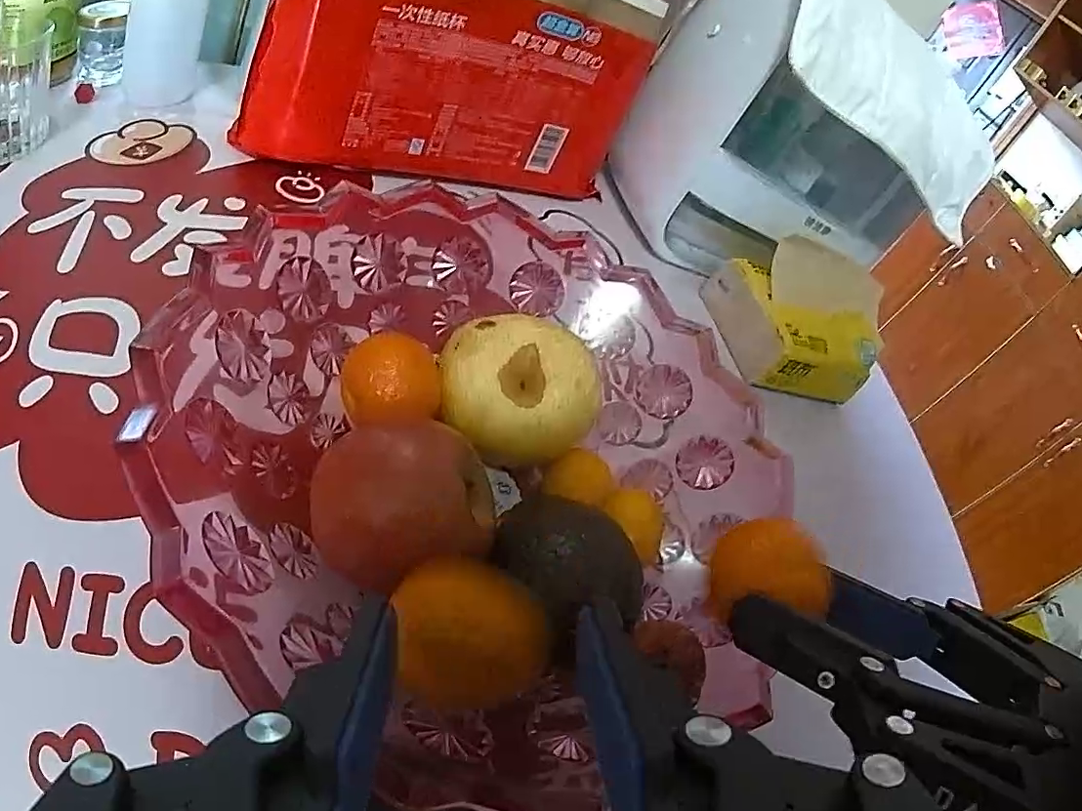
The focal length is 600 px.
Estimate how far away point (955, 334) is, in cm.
141.4
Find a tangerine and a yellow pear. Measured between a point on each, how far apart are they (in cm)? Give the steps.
Tangerine: pixel (391, 381), depth: about 22.8 cm
Yellow pear: pixel (522, 390), depth: about 24.3 cm
Difference in the image plane: about 5.2 cm
Depth difference = 24.3 - 22.8 = 1.5 cm
Total distance = sqrt(difference in the image plane^2 + depth difference^2) = sqrt(5.2^2 + 1.5^2) = 5.4 cm
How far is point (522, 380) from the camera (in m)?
0.24
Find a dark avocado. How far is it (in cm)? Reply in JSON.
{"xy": [571, 547], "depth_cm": 19.8}
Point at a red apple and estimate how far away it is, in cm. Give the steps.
Position in the image: (395, 507)
Edge pixels: (312, 537), (481, 461)
Size in the image = sqrt((481 - 312)^2 + (537 - 461)^2) = 185 px
Physical size: about 6.3 cm
Distance from the camera = focal length * physical size / size in the image = 600 * 6.3 / 185 = 20.4 cm
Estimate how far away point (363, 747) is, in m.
0.08
